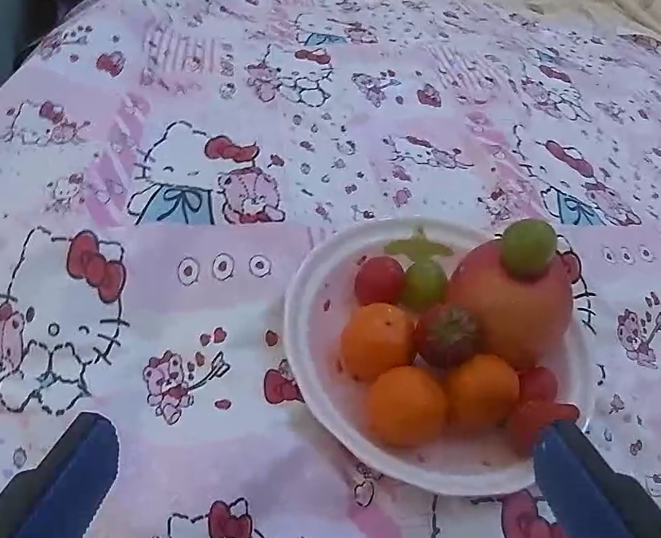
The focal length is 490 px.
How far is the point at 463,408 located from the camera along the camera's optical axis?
24.5cm

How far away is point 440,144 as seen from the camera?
1.421 ft

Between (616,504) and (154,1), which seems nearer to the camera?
(616,504)

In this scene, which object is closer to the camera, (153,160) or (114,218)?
(114,218)

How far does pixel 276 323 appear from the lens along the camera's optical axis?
28.2cm

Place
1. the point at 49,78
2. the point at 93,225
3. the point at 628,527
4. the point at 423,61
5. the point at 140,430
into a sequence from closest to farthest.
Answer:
the point at 628,527
the point at 140,430
the point at 93,225
the point at 49,78
the point at 423,61

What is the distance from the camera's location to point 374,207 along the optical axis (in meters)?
0.359

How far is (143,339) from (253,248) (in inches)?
3.53

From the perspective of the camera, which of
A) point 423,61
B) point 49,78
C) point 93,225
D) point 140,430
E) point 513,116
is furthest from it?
point 423,61

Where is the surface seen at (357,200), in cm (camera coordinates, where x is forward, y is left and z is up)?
(36.2, -2.0, 5.1)

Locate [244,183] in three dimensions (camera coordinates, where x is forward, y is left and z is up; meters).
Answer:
(0.341, 0.061, 0.061)

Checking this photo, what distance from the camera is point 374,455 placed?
22.3cm

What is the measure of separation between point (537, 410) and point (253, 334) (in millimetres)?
163

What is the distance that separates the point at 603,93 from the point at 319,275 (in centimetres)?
52.9

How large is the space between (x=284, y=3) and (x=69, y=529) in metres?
0.747

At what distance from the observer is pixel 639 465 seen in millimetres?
246

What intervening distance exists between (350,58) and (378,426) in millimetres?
425

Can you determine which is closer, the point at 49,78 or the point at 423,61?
the point at 49,78

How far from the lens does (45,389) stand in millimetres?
223

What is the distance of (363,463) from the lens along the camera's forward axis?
8.55 inches

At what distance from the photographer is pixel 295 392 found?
25.6 cm

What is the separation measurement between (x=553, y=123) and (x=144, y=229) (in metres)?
0.430

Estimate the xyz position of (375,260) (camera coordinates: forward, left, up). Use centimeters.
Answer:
(30.9, -2.8, 0.5)
